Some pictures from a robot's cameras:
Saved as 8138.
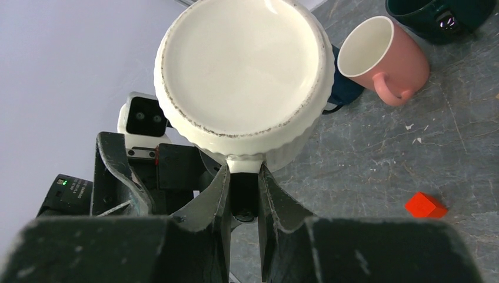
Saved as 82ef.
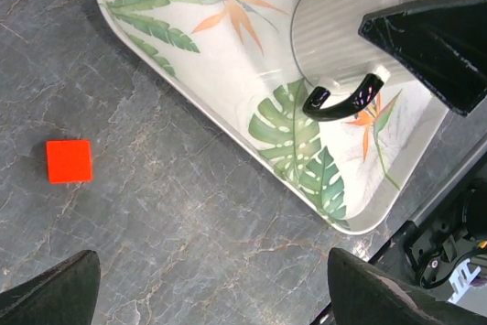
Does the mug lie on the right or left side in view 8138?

Right

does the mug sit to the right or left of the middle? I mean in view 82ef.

Right

